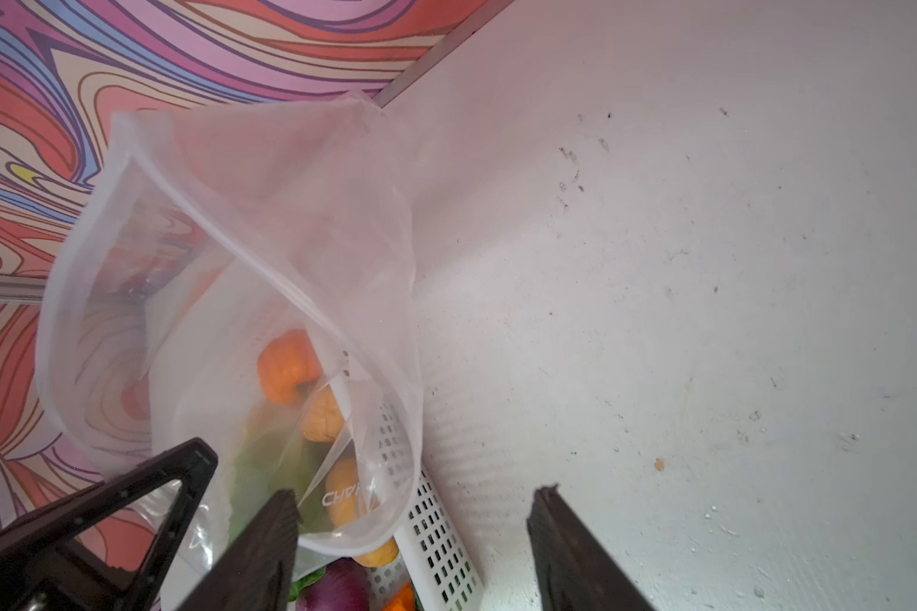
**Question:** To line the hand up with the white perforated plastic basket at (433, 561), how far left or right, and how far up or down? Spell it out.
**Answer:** right two centimetres and down twenty-one centimetres

